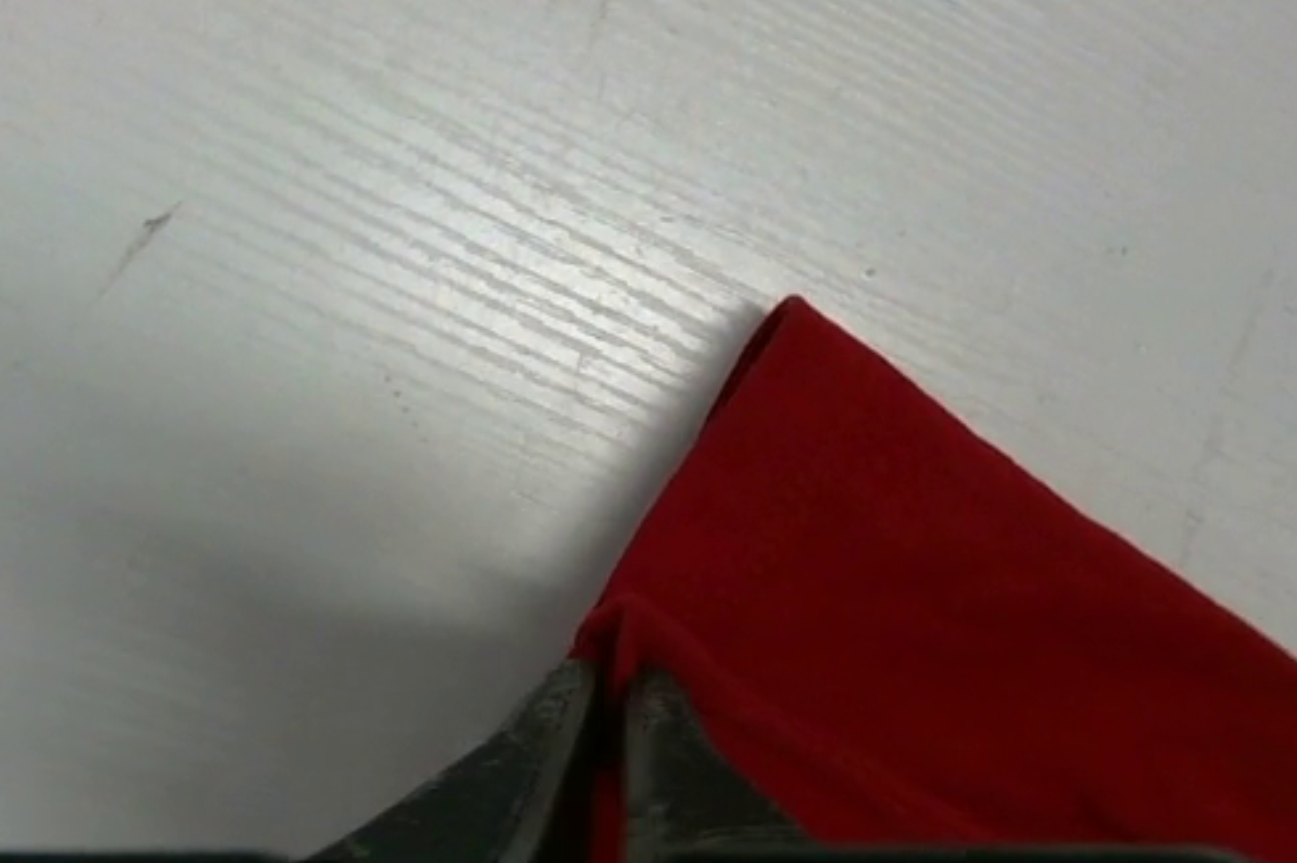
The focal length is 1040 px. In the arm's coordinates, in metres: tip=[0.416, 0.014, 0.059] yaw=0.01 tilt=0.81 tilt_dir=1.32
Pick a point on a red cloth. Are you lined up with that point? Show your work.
Red cloth: at (930, 657)
Spot straight below the gripper: (560, 639)
Gap right in the picture ≈ 0.071 m
Gap up in the picture ≈ -0.006 m
Picture right, in the arm's axes = (cos(yaw), sin(yaw)) = (cos(0.01), sin(0.01)) = (1.000, 0.010)
Picture up, in the arm's axes = (-sin(yaw), cos(yaw)) = (-0.010, 1.000)
Move = gap right × picture right + gap up × picture up = 0.071 × (1.000, 0.010) + (-0.006) × (-0.010, 1.000) = (0.071, -0.005) m
Goal = tip + move = (0.416, 0.014) + (0.071, -0.005) = (0.487, 0.009) m
Distance to move = √(0.071² + (-0.005)²) = 0.071 m
Lined up (within 0.02 m)? 0.071 ≥ 0.02, so no
